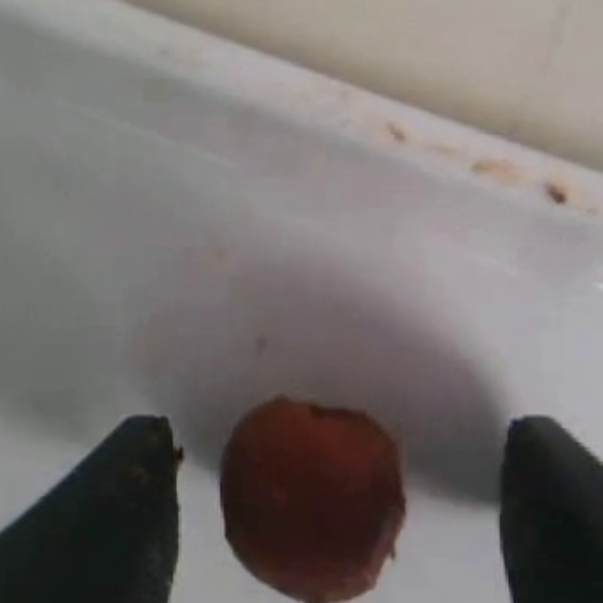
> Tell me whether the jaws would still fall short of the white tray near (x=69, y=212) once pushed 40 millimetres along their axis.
No.
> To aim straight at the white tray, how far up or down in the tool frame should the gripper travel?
Up 33 millimetres.
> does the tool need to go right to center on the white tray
No.
